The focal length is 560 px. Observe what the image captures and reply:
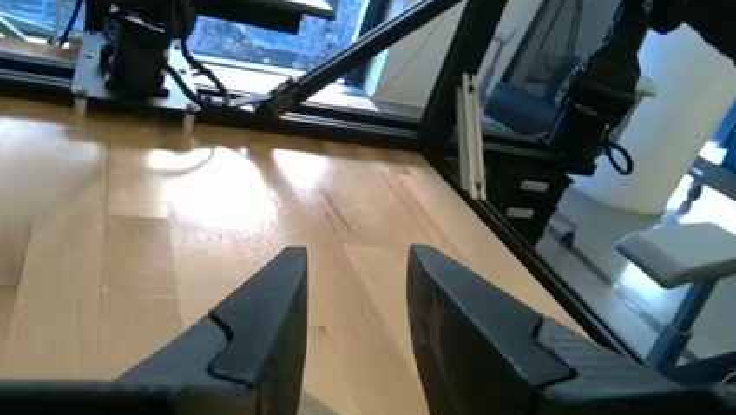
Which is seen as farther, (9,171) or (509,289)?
(509,289)

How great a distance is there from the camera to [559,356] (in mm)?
66

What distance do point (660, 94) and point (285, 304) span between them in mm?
2972

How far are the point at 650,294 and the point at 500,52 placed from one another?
3.766 ft

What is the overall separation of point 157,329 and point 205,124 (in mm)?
311

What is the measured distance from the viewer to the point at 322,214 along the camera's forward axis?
1.668ft

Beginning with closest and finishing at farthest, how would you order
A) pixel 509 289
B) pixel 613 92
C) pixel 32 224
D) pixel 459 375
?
pixel 459 375
pixel 32 224
pixel 509 289
pixel 613 92

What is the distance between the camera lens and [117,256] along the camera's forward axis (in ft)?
1.22

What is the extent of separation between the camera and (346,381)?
35.0 cm

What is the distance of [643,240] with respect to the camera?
85.0cm

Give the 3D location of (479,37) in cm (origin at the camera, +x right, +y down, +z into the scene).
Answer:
(12.7, -19.5, 65.0)

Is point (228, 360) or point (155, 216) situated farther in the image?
point (155, 216)

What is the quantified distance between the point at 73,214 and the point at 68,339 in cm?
12.3

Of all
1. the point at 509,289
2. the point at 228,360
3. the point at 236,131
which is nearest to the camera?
the point at 228,360

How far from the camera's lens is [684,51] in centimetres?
257.7

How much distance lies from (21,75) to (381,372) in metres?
0.44

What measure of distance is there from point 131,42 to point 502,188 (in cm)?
50.6

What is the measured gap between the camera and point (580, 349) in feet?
0.23

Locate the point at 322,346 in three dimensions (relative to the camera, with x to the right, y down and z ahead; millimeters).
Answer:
(-31, 89, 367)

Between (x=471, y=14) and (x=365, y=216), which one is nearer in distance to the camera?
(x=365, y=216)

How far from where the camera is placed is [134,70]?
53.8cm

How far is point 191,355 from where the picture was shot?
0.06 metres

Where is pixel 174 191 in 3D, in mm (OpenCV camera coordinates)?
(-163, -13, 460)
